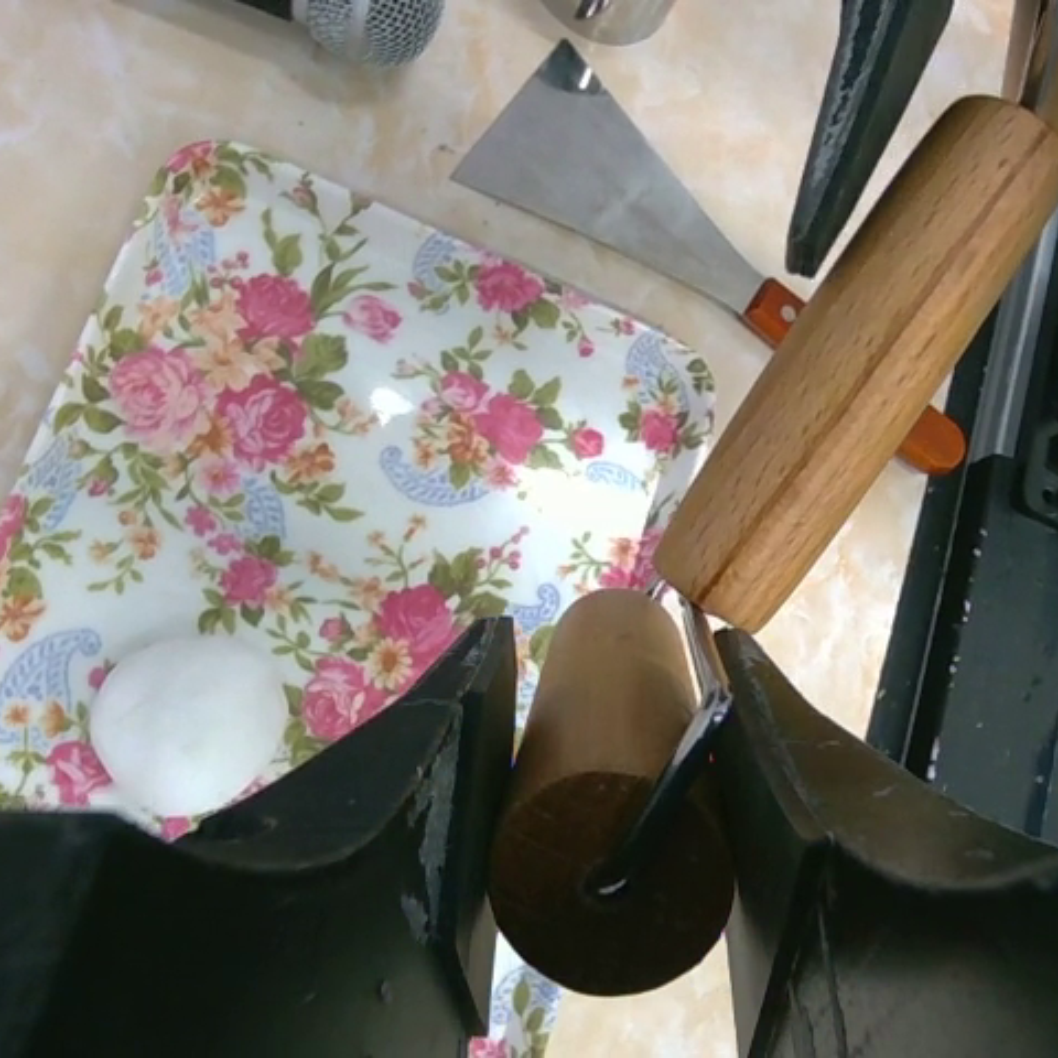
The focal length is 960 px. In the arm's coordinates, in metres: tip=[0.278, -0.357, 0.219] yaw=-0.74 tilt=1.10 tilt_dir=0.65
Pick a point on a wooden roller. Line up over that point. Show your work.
Wooden roller: at (616, 695)
Going straight down, the gripper lands at: (608, 652)
Gap right in the image ≈ -0.007 m
Gap up in the image ≈ -0.007 m
Image right, in the arm's axes = (cos(yaw), sin(yaw)) = (cos(-0.74), sin(-0.74)) = (0.738, -0.674)
Image up, in the arm's axes = (-sin(yaw), cos(yaw)) = (0.674, 0.738)
Move = gap right × image right + gap up × image up = -0.007 × (0.738, -0.674) + (-0.007) × (0.674, 0.738) = (-0.010, 0.000) m
Target = tip + move = (0.278, -0.357) + (-0.010, 0.000) = (0.268, -0.357) m
Length of the move = √((-0.010)² + 0.000²) = 0.010 m
Lined up to begin with (within 0.02 m)? 0.010 < 0.02, so yes
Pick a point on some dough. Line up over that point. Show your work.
Dough: at (186, 717)
Going straight down, the gripper lands at: (608, 652)
Gap right in the image ≈ -0.073 m
Gap up in the image ≈ -0.010 m
Image right, in the arm's axes = (cos(yaw), sin(yaw)) = (cos(-0.74), sin(-0.74)) = (0.738, -0.674)
Image up, in the arm's axes = (-sin(yaw), cos(yaw)) = (0.674, 0.738)
Move = gap right × image right + gap up × image up = -0.073 × (0.738, -0.674) + (-0.010) × (0.674, 0.738) = (-0.061, 0.042) m
Target = tip + move = (0.278, -0.357) + (-0.061, 0.042) = (0.217, -0.315) m
Length of the move = √((-0.061)² + 0.042²) = 0.074 m
Lined up to begin with (within 0.02 m)? 0.074 ≥ 0.02, so no
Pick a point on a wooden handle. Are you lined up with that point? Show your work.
Wooden handle: at (887, 325)
Going straight down, the gripper lands at: (608, 652)
Gap right in the image ≈ 0.035 m
Gap up in the image ≈ 0.048 m
Image right, in the arm's axes = (cos(yaw), sin(yaw)) = (cos(-0.74), sin(-0.74)) = (0.738, -0.674)
Image up, in the arm's axes = (-sin(yaw), cos(yaw)) = (0.674, 0.738)
Move = gap right × image right + gap up × image up = 0.035 × (0.738, -0.674) + 0.048 × (0.674, 0.738) = (0.058, 0.012) m
Target = tip + move = (0.278, -0.357) + (0.058, 0.012) = (0.336, -0.345) m
Length of the move = √(0.058² + 0.012²) = 0.059 m
Lined up (within 0.02 m)? 0.059 ≥ 0.02, so no
